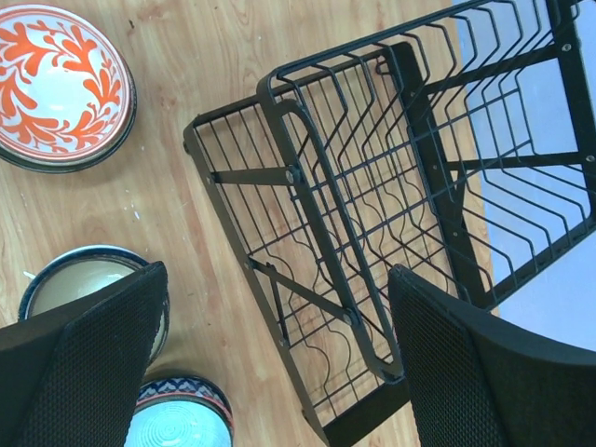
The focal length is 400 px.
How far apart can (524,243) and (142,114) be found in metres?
0.54

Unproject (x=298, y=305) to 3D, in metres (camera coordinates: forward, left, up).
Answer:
(0.506, 0.000, -0.104)

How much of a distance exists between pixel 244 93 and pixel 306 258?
212mm

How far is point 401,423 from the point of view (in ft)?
1.95

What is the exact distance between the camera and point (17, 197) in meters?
0.37

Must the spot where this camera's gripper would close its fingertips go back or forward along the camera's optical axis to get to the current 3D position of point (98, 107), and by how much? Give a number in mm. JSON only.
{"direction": "forward", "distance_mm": 203}

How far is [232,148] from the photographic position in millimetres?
455

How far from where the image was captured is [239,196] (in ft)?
1.52

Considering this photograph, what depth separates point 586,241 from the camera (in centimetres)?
51.1

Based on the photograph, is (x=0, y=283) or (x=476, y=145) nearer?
(x=0, y=283)

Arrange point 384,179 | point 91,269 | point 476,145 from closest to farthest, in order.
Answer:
1. point 91,269
2. point 384,179
3. point 476,145

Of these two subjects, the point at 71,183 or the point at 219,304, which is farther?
the point at 219,304

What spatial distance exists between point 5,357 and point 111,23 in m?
0.42

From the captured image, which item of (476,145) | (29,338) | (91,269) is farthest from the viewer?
(476,145)

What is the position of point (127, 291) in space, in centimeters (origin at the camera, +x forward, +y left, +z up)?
(11.5, 5.0, -2.0)

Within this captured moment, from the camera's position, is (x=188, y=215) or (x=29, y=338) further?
(x=188, y=215)

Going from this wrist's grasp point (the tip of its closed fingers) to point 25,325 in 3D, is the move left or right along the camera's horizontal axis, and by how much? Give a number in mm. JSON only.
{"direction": "left", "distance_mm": 53}

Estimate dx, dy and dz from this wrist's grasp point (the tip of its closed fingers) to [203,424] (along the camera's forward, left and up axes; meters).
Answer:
(0.222, 0.080, -0.168)

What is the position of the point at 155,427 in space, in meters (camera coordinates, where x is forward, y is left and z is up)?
(0.361, 0.129, -0.186)

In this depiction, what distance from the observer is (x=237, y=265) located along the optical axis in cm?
46.8

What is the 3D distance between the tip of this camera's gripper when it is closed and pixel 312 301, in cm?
15.5

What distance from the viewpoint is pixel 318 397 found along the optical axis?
529mm

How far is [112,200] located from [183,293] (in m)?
0.13

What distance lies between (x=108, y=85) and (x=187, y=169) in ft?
0.39

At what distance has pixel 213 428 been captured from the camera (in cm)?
37.4

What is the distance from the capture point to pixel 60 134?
1.121 feet

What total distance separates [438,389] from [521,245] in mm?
576
